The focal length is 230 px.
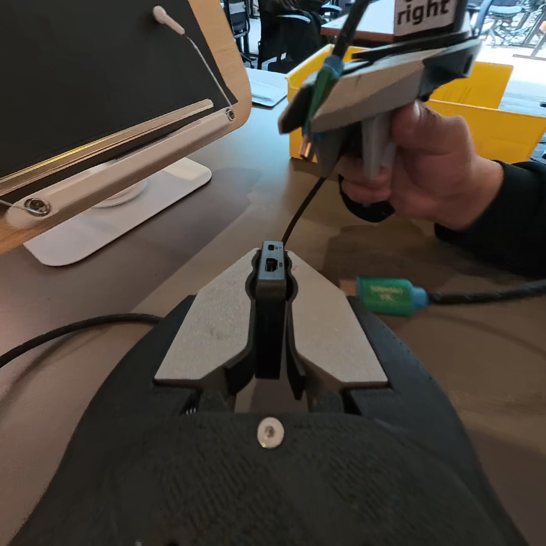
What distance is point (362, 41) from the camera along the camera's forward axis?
1.264 metres

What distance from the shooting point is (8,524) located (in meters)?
0.127

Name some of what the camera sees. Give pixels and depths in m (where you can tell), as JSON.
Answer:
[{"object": "switch", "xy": [270, 273], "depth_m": 0.105}, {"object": "thin black lead", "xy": [301, 212], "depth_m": 0.284}, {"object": "table", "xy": [443, 384]}, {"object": "green HDMI plug", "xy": [320, 88], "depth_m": 0.104}]

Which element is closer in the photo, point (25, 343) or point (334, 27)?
point (25, 343)

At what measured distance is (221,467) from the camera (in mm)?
45

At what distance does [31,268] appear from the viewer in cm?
23.0

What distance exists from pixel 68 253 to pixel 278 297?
260 millimetres

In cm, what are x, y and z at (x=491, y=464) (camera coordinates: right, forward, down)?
(14.0, 14.7, 12.2)

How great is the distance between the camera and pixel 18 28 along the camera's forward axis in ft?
0.472

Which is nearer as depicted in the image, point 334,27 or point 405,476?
point 405,476

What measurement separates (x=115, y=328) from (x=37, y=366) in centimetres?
5.6

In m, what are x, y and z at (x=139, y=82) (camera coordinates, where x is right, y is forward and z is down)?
(-0.112, 0.193, -0.160)

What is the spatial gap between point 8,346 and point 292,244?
262mm

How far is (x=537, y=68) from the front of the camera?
3.444 metres

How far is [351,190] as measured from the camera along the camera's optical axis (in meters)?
0.205

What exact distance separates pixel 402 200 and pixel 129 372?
0.758 ft

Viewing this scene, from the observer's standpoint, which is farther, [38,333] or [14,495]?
[38,333]

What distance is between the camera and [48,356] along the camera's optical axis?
0.593 feet
